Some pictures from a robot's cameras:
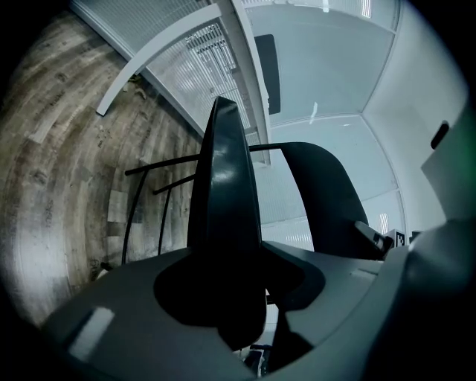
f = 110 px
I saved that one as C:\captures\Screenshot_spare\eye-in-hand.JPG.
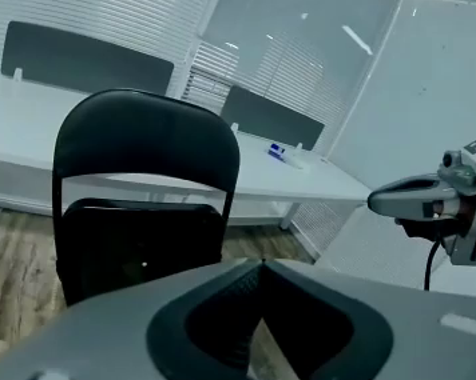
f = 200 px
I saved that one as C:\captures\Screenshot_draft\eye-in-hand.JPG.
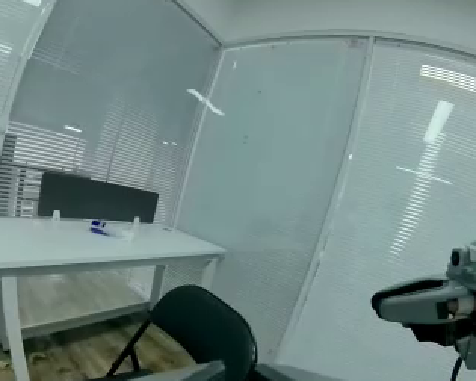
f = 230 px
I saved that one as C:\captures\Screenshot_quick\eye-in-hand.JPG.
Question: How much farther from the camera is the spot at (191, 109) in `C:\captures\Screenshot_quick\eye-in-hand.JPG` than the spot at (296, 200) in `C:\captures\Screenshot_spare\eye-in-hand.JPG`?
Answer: 799mm

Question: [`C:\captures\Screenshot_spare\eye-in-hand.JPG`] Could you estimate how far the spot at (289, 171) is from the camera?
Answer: about 1126mm

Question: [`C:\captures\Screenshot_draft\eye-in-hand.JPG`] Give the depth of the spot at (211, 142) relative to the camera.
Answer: about 487mm

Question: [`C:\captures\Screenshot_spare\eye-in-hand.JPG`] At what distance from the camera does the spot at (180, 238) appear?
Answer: about 721mm

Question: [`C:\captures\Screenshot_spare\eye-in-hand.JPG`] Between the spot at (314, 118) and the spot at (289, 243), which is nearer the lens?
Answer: the spot at (289, 243)

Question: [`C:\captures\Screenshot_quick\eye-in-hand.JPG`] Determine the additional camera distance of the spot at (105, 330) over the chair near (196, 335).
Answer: about 685mm

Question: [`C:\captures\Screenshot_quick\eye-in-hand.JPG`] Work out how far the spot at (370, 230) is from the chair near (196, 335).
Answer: about 1031mm

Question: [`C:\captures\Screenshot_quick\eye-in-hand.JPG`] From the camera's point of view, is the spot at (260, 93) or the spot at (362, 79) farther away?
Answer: the spot at (260, 93)

